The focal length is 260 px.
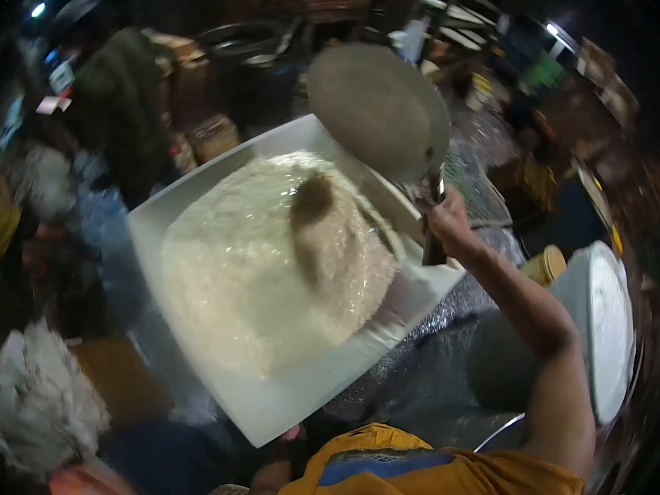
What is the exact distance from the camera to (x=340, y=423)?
3.722 ft

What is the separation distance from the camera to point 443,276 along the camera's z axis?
0.502 metres

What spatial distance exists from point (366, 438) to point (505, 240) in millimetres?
2283

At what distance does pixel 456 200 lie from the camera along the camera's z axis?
1.177ft

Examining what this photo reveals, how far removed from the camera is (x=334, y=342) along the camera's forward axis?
0.469 metres

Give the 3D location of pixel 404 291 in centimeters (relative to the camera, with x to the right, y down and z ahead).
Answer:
(15.6, 9.1, 51.1)

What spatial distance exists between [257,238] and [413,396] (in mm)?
1379

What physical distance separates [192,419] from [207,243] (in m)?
1.238

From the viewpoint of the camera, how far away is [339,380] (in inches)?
15.73

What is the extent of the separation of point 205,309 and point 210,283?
0.054m

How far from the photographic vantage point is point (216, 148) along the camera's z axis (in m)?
1.494

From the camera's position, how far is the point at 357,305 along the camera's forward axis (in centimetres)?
50.7

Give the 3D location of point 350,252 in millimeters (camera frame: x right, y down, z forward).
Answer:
(43, 11, 547)

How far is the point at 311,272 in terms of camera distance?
1.683 ft

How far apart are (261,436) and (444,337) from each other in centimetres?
149.8

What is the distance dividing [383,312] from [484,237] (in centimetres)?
196.0

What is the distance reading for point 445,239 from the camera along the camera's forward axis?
345mm

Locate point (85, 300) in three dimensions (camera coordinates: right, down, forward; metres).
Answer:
(-1.766, 0.371, 1.158)
